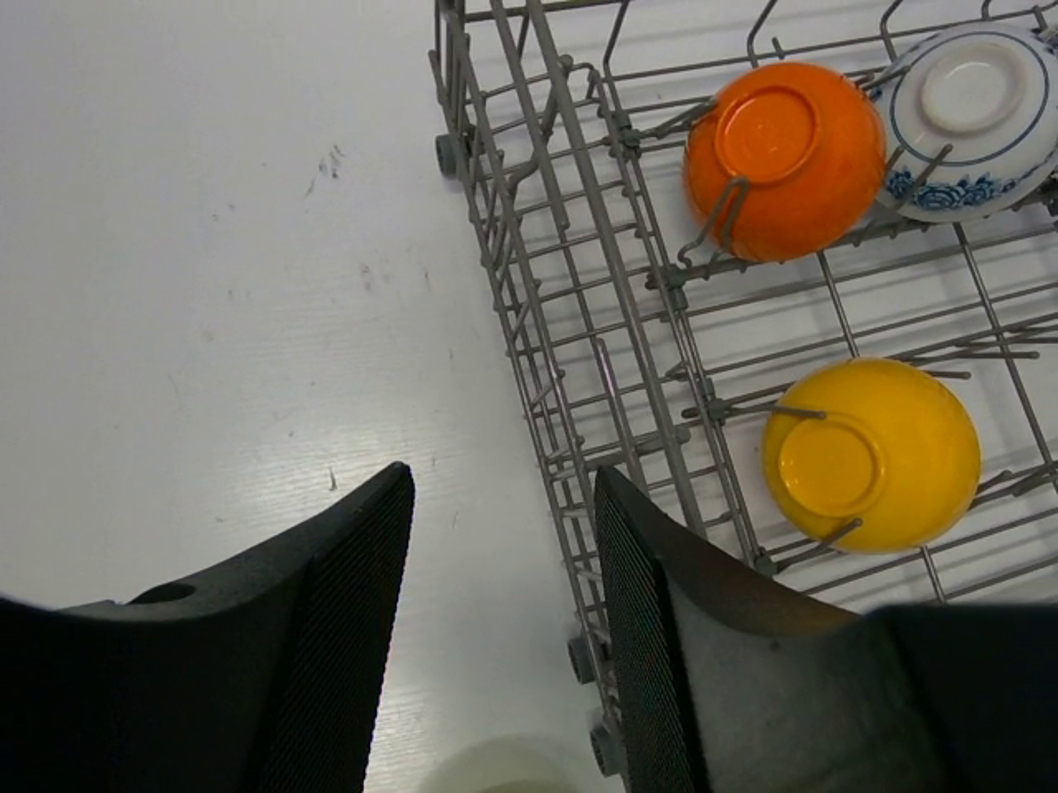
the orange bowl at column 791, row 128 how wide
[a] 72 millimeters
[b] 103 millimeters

[b]

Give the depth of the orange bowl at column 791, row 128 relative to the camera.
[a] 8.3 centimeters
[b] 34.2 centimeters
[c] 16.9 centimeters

[b]

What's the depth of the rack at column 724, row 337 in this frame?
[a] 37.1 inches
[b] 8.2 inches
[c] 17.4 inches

[c]

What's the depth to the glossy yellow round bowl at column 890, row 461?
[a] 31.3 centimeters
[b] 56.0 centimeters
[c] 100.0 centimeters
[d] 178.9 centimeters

[a]

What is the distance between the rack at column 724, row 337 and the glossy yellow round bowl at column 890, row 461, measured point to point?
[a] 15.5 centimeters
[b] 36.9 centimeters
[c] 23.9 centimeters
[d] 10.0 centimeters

[a]

